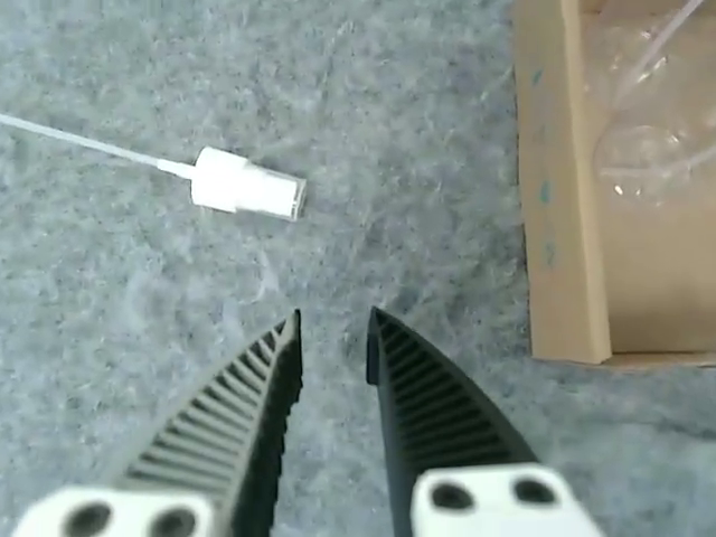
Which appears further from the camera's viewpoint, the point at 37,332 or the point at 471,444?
the point at 37,332

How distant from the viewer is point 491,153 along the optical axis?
202 millimetres

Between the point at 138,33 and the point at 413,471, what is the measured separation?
0.21m

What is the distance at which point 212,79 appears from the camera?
0.21m

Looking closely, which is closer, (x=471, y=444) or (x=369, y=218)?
(x=471, y=444)

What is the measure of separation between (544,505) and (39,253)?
204mm

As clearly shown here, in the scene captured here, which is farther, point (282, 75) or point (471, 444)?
point (282, 75)

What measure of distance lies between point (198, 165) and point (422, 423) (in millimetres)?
141

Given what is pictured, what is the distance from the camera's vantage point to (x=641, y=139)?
0.20 metres

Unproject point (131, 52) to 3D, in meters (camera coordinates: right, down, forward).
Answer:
(-0.095, -0.094, 0.214)

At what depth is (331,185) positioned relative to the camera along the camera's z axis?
20.2cm

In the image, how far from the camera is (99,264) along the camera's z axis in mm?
200

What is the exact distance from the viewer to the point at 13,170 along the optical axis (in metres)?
0.21

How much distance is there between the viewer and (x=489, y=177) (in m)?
0.20

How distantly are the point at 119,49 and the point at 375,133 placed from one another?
0.376ft

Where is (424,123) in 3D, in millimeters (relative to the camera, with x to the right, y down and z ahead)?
(27, -61, 205)

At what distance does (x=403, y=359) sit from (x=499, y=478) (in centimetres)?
4.2

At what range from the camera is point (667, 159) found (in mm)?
203

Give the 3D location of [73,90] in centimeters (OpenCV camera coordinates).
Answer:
(-11.9, -7.7, 21.2)

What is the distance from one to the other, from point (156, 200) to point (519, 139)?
14.7cm

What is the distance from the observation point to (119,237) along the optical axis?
0.20 meters
